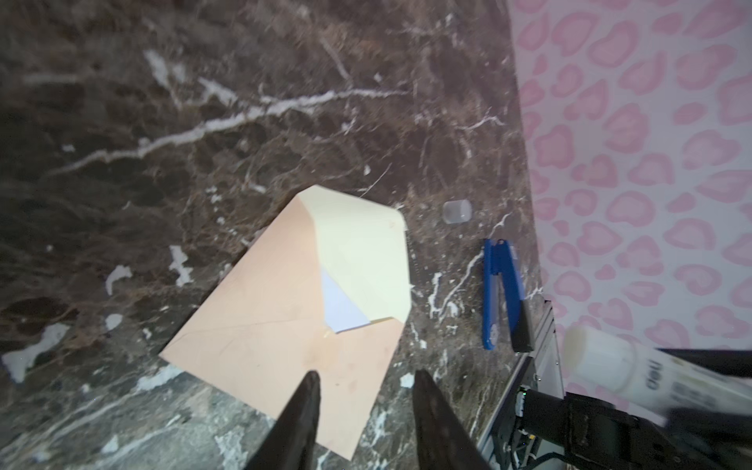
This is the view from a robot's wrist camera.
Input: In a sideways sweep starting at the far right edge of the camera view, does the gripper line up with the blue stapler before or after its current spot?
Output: before
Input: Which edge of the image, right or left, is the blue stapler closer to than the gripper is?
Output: right
